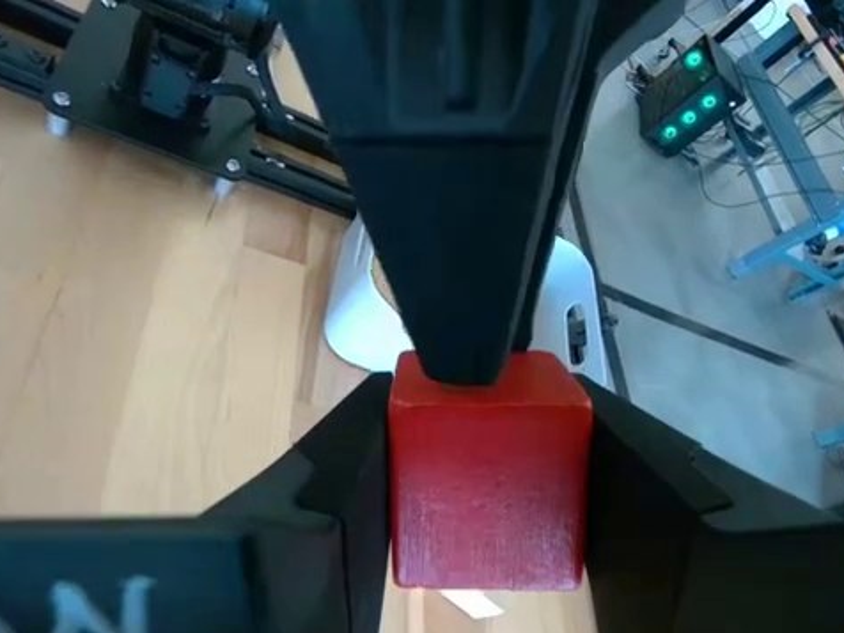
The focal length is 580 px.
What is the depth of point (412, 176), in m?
0.07
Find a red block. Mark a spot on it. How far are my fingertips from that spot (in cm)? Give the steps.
Where the fingertips would meet: pixel (468, 412), depth: about 10.9 cm
Red block: pixel (490, 444), depth: about 8.7 cm
Forward = object depth - fingertip depth = 8.7 - 10.9 = -2.2 cm
Right of the fingertips: about 0.1 cm
Down from the fingertips: about 0.1 cm
Total distance = sqrt(forward^2 + right^2 + down^2) = sqrt((-2.2)^2 + 0.1^2 + 0.1^2) = 2.2 cm
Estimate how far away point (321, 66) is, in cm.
6.1
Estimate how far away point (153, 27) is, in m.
0.35
